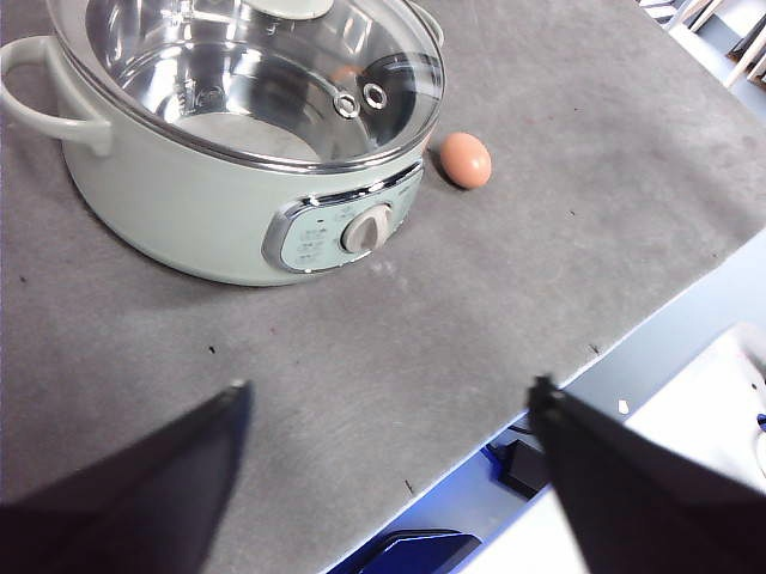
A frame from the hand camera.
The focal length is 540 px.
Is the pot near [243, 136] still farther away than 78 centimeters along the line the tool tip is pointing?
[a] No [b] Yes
[a] No
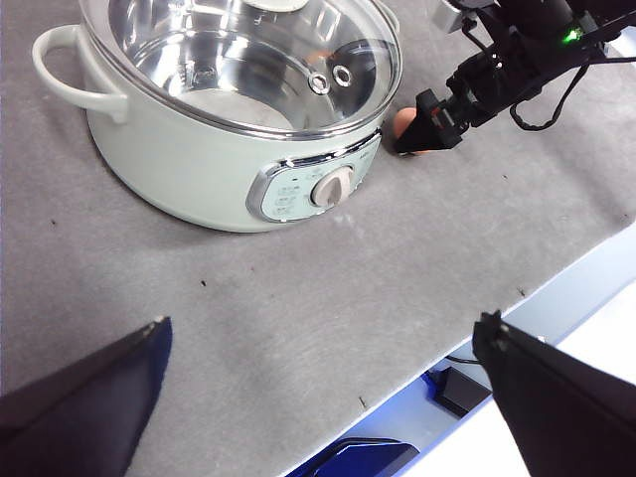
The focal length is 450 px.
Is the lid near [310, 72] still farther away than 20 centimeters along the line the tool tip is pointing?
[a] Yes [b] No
[a] Yes
